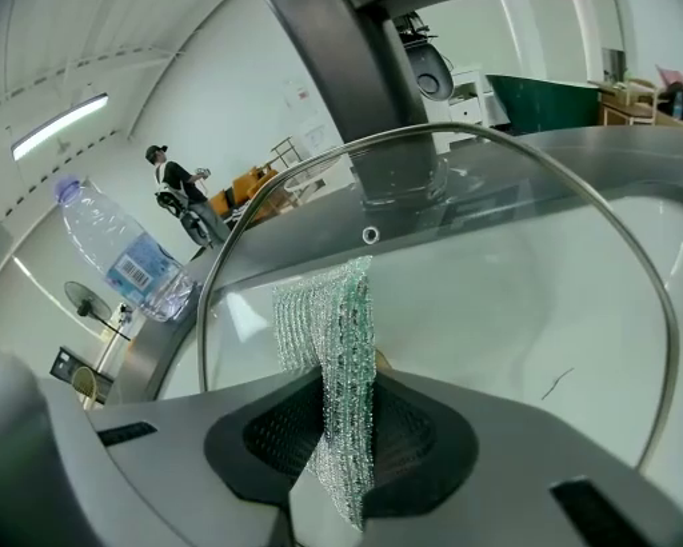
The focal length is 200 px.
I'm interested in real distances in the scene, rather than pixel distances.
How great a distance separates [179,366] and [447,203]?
0.262 meters

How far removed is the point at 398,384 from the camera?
7.8 cm

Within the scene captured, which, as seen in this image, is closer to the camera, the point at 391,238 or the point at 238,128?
the point at 391,238

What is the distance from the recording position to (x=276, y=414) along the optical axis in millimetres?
64

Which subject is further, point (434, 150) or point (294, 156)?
point (294, 156)

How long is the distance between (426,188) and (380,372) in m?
0.103

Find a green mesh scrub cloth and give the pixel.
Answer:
[336, 322]

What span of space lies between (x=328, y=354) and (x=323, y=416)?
0.130 ft

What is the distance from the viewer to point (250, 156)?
2.343 m

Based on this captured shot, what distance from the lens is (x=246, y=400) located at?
6.2 cm

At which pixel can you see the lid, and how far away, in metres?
[514, 267], 0.098 metres

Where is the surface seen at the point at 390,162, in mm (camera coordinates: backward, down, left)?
(-106, -65, -28)

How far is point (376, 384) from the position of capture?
0.274ft

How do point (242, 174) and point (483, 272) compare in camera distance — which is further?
point (242, 174)

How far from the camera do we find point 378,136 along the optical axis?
0.304 ft

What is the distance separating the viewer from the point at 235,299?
17.7cm

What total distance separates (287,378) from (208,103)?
324.8 cm

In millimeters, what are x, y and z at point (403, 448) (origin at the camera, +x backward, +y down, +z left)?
(-67, 74, -26)

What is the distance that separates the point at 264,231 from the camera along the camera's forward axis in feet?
0.686
